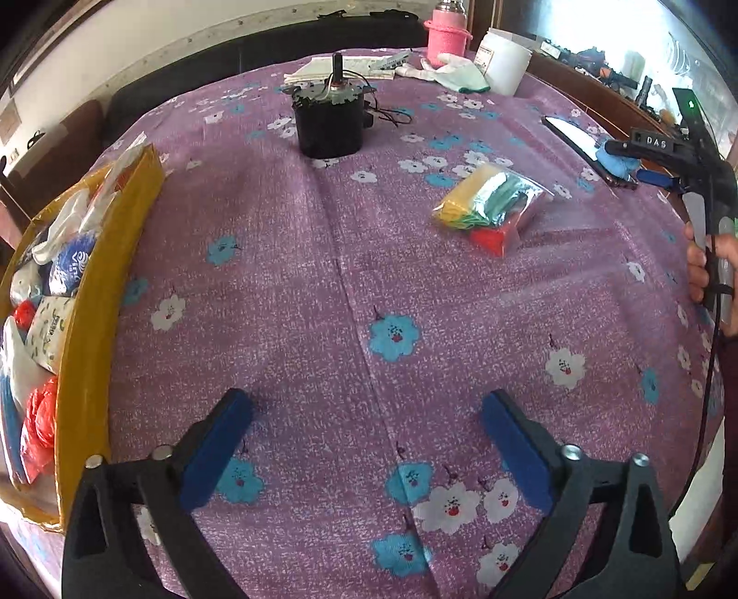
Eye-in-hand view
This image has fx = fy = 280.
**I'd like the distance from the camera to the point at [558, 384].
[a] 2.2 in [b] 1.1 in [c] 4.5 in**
[c]

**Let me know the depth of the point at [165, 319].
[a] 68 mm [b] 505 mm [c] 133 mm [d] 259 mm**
[c]

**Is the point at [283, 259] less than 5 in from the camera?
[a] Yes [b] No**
[b]

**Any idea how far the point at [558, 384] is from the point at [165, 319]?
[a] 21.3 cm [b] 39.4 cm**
[a]

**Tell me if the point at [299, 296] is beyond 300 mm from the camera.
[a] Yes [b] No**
[b]

